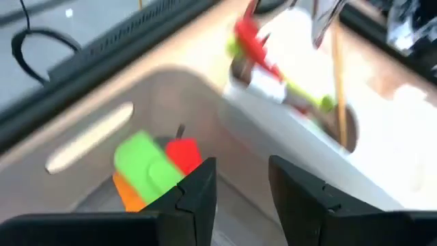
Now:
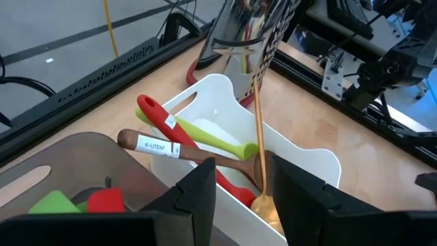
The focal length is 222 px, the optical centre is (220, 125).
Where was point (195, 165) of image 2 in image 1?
[290, 112]
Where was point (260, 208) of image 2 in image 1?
hidden
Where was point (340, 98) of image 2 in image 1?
[407, 54]
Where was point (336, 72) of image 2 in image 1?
[403, 21]
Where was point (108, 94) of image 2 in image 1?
[164, 35]
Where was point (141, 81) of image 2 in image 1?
[195, 23]
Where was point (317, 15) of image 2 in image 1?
out of view
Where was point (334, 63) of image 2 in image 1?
[400, 11]
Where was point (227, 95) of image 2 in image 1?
[301, 38]
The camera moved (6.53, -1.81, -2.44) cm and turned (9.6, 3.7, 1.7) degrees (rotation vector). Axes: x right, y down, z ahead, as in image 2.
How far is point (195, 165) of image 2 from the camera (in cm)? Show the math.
Same point in image 1: (290, 112)
Lens distortion: small
Without the rotation = (290, 112) rotated by (-9.6, -3.7, -1.7) degrees = (275, 147)
Disparity in x = 275 - 195 = 80 px
Pixels from centre = 275 - 220 = 55 px
Depth = (focal length * move right - pixels from centre * move ahead) / disparity = (222 * 6.53 - 55 * (-2.44)) / 80 = (1449.66 - (-134.2)) / 80 = 1583.86 / 80 = 19.8 cm
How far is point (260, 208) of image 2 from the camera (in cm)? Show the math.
Same point in image 1: hidden, so can't triangulate
Depth ≈ 24.8 cm
